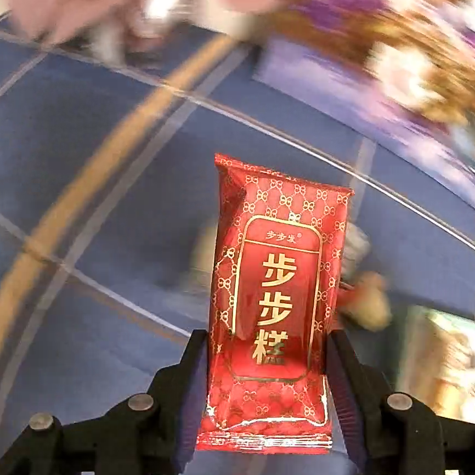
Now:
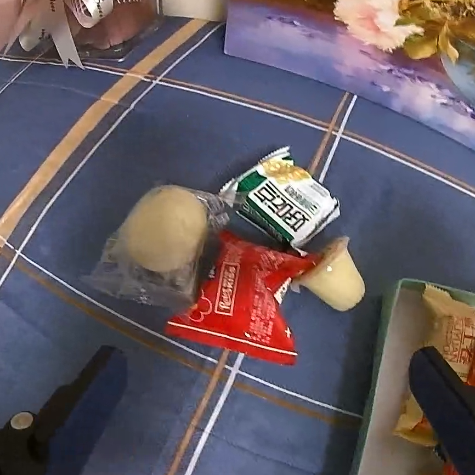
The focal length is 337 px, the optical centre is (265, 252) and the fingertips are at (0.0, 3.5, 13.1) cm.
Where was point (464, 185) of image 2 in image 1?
[448, 226]
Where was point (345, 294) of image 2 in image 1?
[377, 318]
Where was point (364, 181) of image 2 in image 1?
[374, 219]
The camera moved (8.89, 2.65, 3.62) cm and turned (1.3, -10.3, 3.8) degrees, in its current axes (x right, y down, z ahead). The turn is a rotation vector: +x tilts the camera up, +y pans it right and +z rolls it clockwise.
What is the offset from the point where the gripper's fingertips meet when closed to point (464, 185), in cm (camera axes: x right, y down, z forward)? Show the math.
Same point in image 1: (448, 226)
Lens distortion: large, but it has little effect on this depth
Corrected for the turn = (448, 226) rotated by (-1.3, 10.3, -3.8) degrees = (533, 215)
Shift in x = 533 - 464 = 69 px
Pixels from centre = 533 - 265 = 268 px
Depth = (focal length * move right - pixels from centre * move ahead) / shift = (337 * 8.89 - 268 * 3.62) / 69 = (2995.93 - 970.16) / 69 = 2025.77 / 69 = 29.4 cm
Right of the camera: about 20.1 cm
Down from the camera: about -6.8 cm
From the fingertips = (right, down, depth) - fingertips = (20.1, -6.8, 29.4) - (0.0, 3.5, 13.1) = (20.1, -10.3, 16.3) cm
Is that point where the fingertips would close? no
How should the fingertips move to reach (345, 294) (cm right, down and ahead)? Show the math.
Same point in image 1: (377, 318)
Lens distortion: small
Corrected for the turn = (377, 318) rotated by (-1.3, 10.3, -3.8) degrees = (455, 321)
Shift in x = 455 - 345 = 110 px
Pixels from centre = 455 - 265 = 190 px
Depth = (focal length * move right - pixels from centre * move ahead) / shift = (337 * 8.89 - 190 * 3.62) / 110 = (2995.93 - 687.8) / 110 = 2308.13 / 110 = 21.0 cm
Right of the camera = (x - centre x) * depth / focal length = (345 - 265) * 21.0 / 337 = 5.0 cm
Down from the camera = (y - centre y) * depth / focal length = (294 - 252) * 21.0 / 337 = 2.6 cm
From the fingertips = (right, down, depth) - fingertips = (5.0, 2.6, 21.0) - (0.0, 3.5, 13.1) = (5.0, -0.9, 7.9) cm
Is that point where the fingertips would close? no
